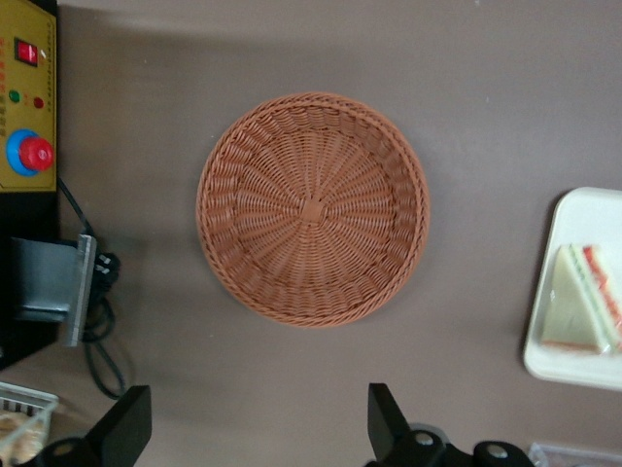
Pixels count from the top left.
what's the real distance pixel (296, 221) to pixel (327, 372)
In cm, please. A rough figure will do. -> 23 cm
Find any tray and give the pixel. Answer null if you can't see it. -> (583, 209)
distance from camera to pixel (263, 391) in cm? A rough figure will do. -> 57 cm
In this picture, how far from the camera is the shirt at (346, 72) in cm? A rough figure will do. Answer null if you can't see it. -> null
